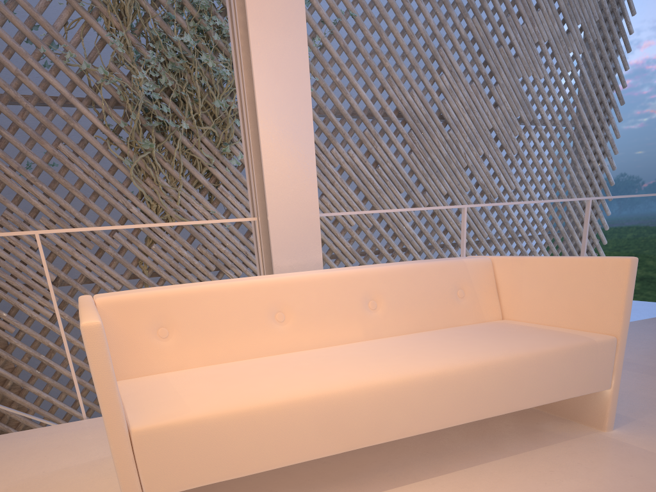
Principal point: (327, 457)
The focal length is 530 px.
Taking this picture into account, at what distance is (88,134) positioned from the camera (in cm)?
244

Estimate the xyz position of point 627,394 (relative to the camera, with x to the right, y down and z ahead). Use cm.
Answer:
(76, -16, 134)

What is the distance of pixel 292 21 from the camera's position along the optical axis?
4.20 feet

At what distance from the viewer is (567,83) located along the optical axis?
3774 mm

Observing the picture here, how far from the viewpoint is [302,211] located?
144 centimetres

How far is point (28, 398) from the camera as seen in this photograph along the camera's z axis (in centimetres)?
399

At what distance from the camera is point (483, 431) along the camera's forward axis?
46.3 inches

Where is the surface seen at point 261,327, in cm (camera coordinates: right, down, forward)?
(-14, -27, 109)

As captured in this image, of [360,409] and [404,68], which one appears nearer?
[360,409]

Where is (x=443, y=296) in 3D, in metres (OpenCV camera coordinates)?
(0.27, -0.38, 1.25)

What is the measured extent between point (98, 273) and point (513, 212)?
294cm

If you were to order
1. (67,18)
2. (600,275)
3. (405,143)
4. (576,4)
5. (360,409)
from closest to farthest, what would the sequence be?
(360,409) → (600,275) → (67,18) → (405,143) → (576,4)

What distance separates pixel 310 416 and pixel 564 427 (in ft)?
2.13

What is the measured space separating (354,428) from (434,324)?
515 mm

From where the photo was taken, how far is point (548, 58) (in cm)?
361

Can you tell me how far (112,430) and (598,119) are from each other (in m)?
4.95

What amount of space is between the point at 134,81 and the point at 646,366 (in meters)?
2.57

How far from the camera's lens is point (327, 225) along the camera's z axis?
10.4 ft

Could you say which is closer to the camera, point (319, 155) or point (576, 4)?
point (319, 155)

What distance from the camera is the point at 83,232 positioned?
100 inches

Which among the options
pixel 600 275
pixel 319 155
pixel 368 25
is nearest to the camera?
pixel 600 275

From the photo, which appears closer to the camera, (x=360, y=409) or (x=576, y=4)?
(x=360, y=409)

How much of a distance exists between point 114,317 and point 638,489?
0.98 metres
